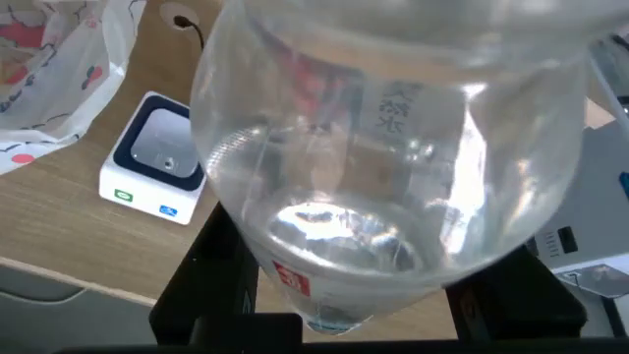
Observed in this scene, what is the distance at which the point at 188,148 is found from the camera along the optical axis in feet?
1.087

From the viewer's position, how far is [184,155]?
0.327 m

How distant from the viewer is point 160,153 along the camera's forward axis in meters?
0.317

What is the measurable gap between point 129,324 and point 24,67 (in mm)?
763

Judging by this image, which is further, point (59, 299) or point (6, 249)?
point (59, 299)

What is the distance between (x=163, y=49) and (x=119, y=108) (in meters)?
0.124

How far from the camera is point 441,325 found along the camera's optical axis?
1.514 feet

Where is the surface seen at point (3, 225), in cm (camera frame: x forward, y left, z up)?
(28.2, 27.7, -4.3)

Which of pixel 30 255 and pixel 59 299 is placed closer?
pixel 30 255

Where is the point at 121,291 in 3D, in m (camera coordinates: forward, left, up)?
(0.303, 0.183, -0.110)

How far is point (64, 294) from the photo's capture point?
0.830m

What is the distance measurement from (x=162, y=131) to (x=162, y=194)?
6.9 centimetres

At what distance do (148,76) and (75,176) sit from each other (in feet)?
0.537

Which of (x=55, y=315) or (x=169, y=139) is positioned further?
(x=55, y=315)

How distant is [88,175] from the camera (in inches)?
13.03

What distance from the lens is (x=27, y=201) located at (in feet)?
0.976

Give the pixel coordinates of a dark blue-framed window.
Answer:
(155, 156)

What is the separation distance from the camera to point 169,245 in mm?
338
